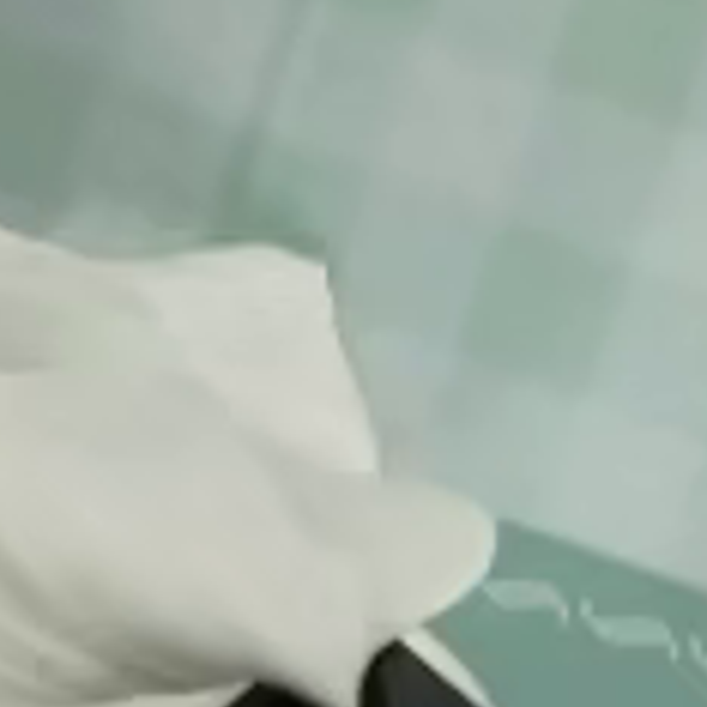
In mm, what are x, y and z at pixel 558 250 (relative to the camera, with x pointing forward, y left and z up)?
(408, -60, 30)

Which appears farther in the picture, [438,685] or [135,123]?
[135,123]

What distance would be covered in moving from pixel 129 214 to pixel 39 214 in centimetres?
2.6

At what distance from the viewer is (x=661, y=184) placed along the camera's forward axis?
0.409 meters

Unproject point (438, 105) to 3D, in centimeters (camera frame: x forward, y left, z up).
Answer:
(40.2, -2.4, 7.1)

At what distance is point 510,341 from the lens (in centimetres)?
40.9

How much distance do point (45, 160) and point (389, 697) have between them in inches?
10.30

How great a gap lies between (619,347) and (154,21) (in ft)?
0.539

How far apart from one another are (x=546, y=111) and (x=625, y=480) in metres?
0.112

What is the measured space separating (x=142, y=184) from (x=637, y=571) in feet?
0.614

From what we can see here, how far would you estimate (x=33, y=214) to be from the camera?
39.4 cm

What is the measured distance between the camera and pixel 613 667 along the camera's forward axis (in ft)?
1.383

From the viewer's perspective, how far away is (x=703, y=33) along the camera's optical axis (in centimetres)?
40.6

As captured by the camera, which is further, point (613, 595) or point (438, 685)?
point (613, 595)

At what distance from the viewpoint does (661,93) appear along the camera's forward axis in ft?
1.335

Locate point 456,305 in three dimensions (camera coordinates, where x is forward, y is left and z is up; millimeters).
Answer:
(407, -30, 14)

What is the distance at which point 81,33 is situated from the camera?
0.391m

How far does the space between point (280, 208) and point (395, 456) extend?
0.080m

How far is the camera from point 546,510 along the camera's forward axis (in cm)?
41.6

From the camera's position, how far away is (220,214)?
398mm

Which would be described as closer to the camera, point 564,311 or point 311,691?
point 311,691
